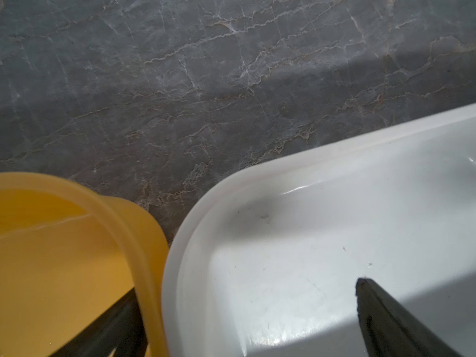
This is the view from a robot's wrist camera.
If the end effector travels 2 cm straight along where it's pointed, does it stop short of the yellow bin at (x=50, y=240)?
yep

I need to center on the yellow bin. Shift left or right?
left

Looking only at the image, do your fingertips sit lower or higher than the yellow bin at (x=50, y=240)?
lower

